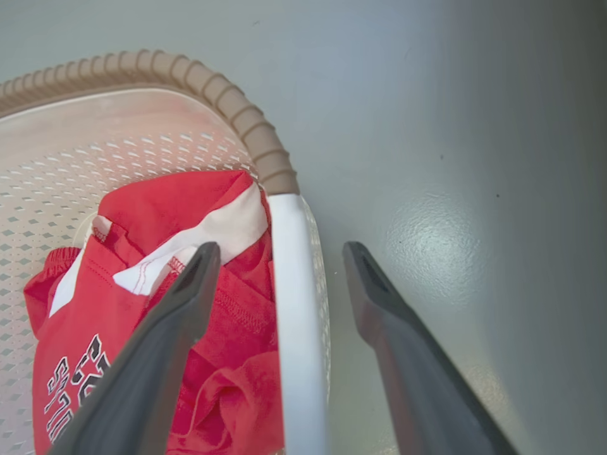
[request] how about the surface at 275,55, is it farther than 0.5 meters from the camera
Return a boolean.
[reply] false
[request] Is the surface at 336,298 at less than 0.082 meters from the camera? Return a boolean.
[reply] false
[request] Give me the depth of the surface at 281,30. Tell me briefly.
[reply] 0.225 meters, roughly.
[request] how far between the surface at 583,109 and the surface at 368,426
Tell me briefly.
[reply] Just about 0.217 meters.
[request] Estimate, in the real 3D scene, the distance from the surface at 281,30 to the surface at 474,67. Tell me briefly.
[reply] Somewhere around 0.132 meters.
[request] Looking at this photo, what's the depth of the surface at 474,67? Tell me briefly.
[reply] Roughly 0.193 meters.
[request] Estimate the real-world distance between the surface at 336,298 and the surface at 275,55. Tell me briefly.
[reply] About 0.178 meters apart.
[request] What's the depth to the surface at 583,109? Answer in a sentence.
[reply] The surface at 583,109 sits about 0.177 meters away.
